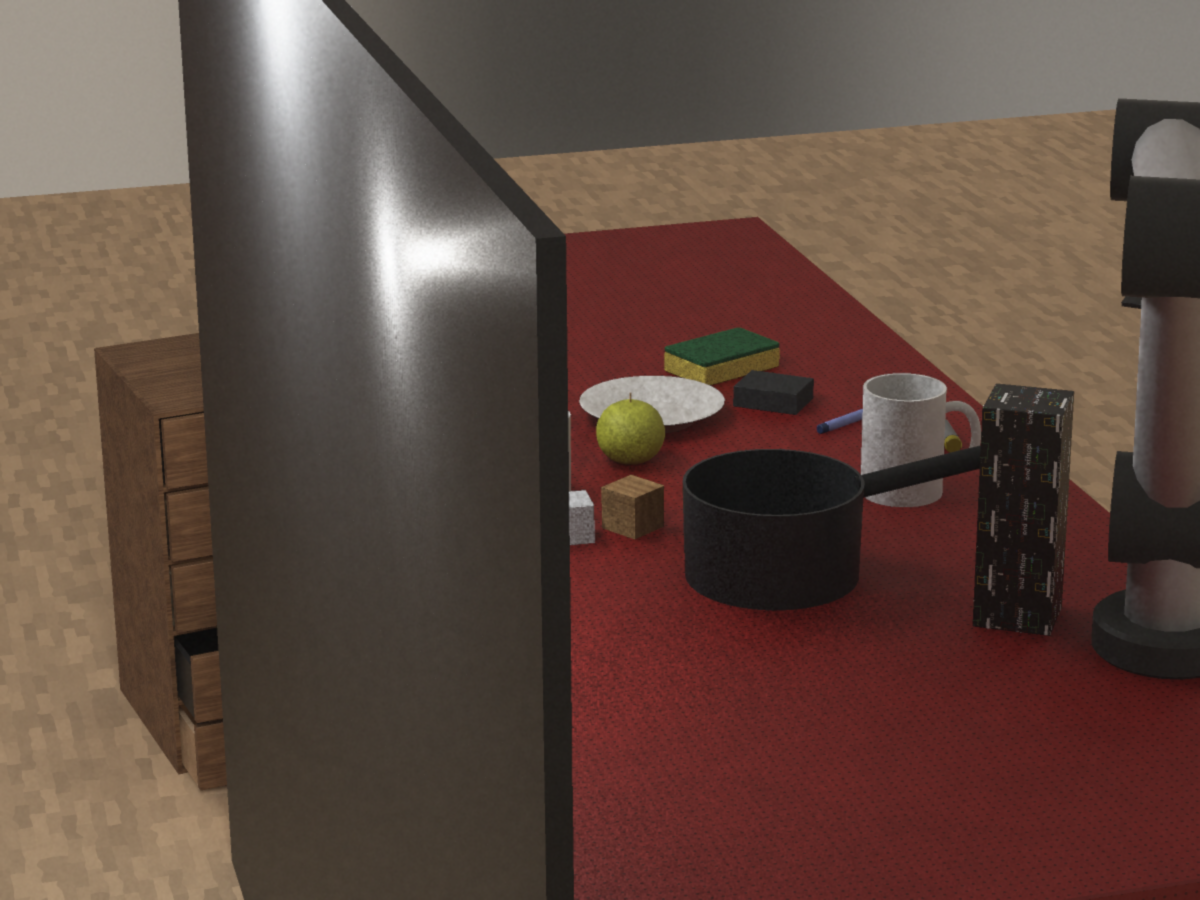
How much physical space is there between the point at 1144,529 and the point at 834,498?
1.209 ft

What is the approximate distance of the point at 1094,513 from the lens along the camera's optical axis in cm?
277.2

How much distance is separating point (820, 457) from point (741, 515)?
165 mm

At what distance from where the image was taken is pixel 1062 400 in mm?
2461

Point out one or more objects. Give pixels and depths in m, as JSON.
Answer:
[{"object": "block", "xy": [633, 506], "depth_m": 2.707}, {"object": "mug", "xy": [907, 430], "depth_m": 2.761}]

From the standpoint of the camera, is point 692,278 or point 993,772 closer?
point 993,772

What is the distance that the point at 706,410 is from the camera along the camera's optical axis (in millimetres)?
3020

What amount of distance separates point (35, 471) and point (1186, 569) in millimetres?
3288

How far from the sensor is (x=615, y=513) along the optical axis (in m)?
2.727

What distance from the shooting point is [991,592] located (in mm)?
2505

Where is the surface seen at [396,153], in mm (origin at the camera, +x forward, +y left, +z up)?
(2181, 160, 232)

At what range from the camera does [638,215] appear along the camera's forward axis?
6.873 meters

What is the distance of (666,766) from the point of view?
227.4 cm

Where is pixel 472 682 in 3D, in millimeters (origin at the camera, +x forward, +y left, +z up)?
(2108, 97, -176)

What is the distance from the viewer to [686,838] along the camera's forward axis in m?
2.162

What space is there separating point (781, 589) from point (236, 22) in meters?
0.911

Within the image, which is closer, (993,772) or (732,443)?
(993,772)

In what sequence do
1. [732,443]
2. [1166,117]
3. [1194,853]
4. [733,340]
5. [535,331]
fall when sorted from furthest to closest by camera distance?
[733,340] → [732,443] → [1166,117] → [1194,853] → [535,331]
